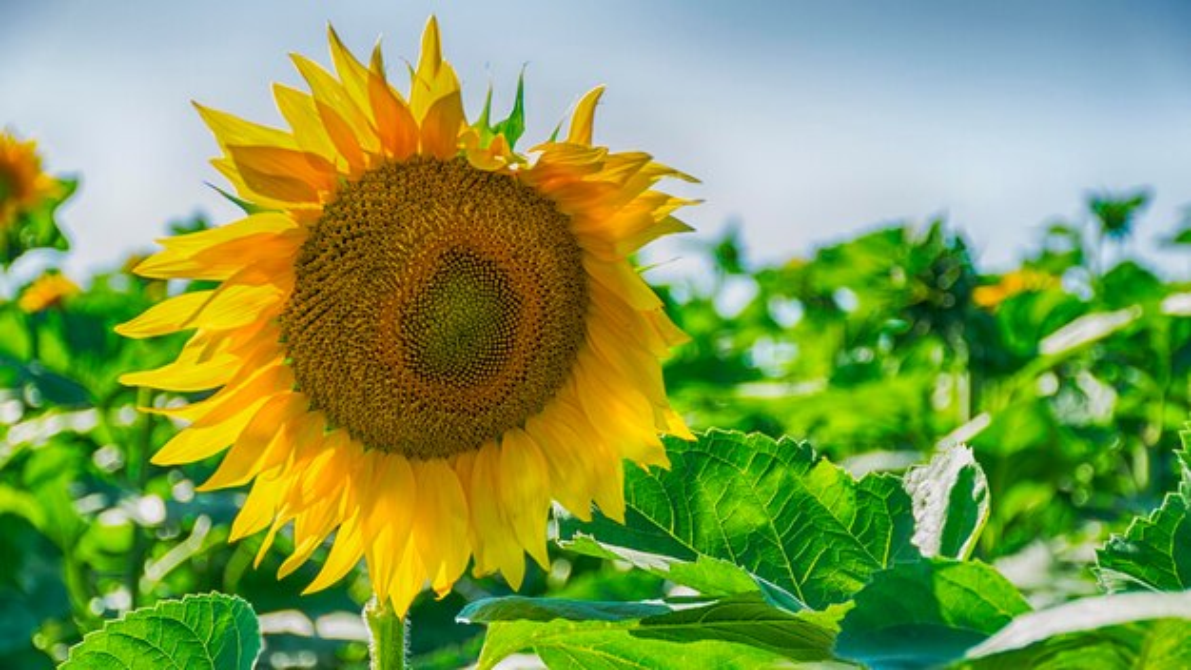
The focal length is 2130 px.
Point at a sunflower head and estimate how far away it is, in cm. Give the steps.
Location: (417, 328)
Opposite edges: (331, 31), (514, 585)
Size in pixels = sqrt((514 - 331)^2 + (585 - 31)^2) = 583 px
Real size ≈ 26.8 cm
Depth = focal length * real size / size in pixels = 2130 * 26.8 / 583 = 97.9 cm
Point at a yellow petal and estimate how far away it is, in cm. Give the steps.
Location: (227, 257)
Opposite edges: (137, 273), (301, 244)
Size in pixels = sqrt((301 - 137)^2 + (273 - 244)^2) = 167 px
Real size ≈ 7.3 cm
Depth = focal length * real size / size in pixels = 2130 * 7.3 / 167 = 93.1 cm
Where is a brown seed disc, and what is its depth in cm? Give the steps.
Location: (434, 307)
Opposite edges: (309, 394), (564, 216)
Size in pixels = sqrt((564 - 309)^2 + (394 - 216)^2) = 311 px
Real size ≈ 14.6 cm
Depth = focal length * real size / size in pixels = 2130 * 14.6 / 311 = 100.0 cm
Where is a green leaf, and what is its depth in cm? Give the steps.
Location: (758, 518)
Opposite edges: (564, 518), (910, 526)
Size in pixels = sqrt((910 - 564)^2 + (526 - 518)^2) = 346 px
Real size ≈ 14.0 cm
Depth = focal length * real size / size in pixels = 2130 * 14.0 / 346 = 86.2 cm
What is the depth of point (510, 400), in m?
1.025
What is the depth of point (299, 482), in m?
0.980
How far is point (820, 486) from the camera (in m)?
0.865
